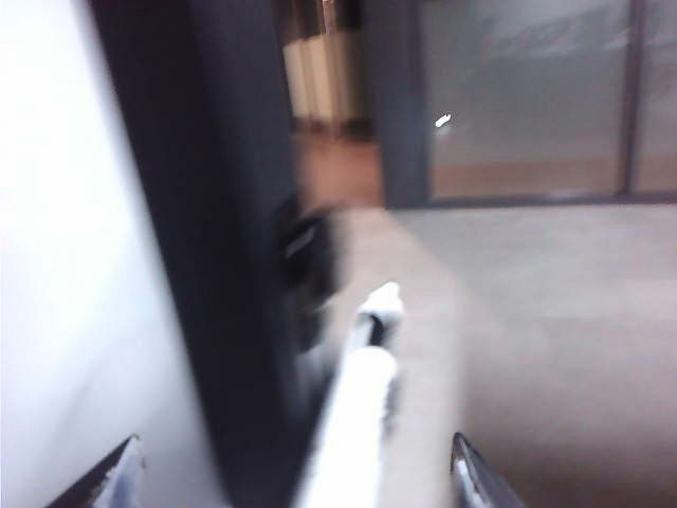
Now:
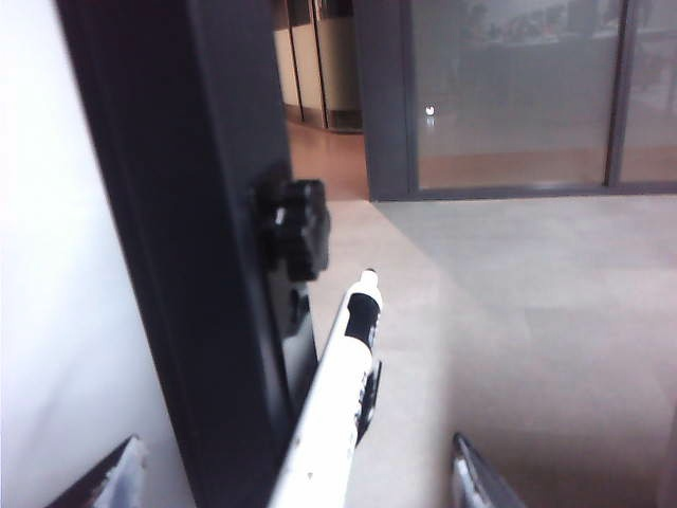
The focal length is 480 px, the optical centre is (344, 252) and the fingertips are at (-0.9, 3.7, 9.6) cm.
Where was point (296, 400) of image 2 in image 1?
[311, 409]
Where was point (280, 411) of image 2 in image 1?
[296, 418]
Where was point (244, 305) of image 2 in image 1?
[261, 326]
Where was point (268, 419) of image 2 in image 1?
[284, 426]
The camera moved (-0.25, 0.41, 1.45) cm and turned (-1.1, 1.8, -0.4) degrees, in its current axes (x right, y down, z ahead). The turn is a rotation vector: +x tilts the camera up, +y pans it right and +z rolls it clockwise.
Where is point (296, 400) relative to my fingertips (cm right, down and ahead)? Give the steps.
Same point in image 1: (311, 409)
Lens distortion: small
Without the rotation = (311, 409) rotated by (1.1, -1.8, 0.4) degrees = (295, 399)
Disparity in x = 295 - 296 = -1 px, too small to triangulate
Estimated depth ≈ 13.6 cm
Right of the camera = (x - centre x) · depth / focal length = (296 - 344) · 13.6 / 480 = -1.4 cm
Down from the camera = (y - centre y) · depth / focal length = (400 - 252) · 13.6 / 480 = 4.2 cm
From the fingertips = (right, down, depth) - fingertips = (-1.4, 4.2, 13.6) - (-0.9, 3.7, 9.6) = (-0.5, 0.5, 4.0) cm
Between the fingers? no
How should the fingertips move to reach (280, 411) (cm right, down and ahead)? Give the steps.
Same point in image 1: (296, 418)
Lens distortion: small
Without the rotation = (296, 418) rotated by (1.1, -1.8, 0.4) degrees = (280, 408)
Disparity in y = 408 - 411 = -3 px, too small to triangulate
Estimated depth ≈ 12.7 cm
Right of the camera = (x - centre x) · depth / focal length = (280 - 344) · 12.7 / 480 = -1.7 cm
Down from the camera = (y - centre y) · depth / focal length = (411 - 252) · 12.7 / 480 = 4.2 cm
From the fingertips = (right, down, depth) - fingertips = (-1.7, 4.2, 12.7) - (-0.9, 3.7, 9.6) = (-0.8, 0.5, 3.1) cm
Between the fingers? no
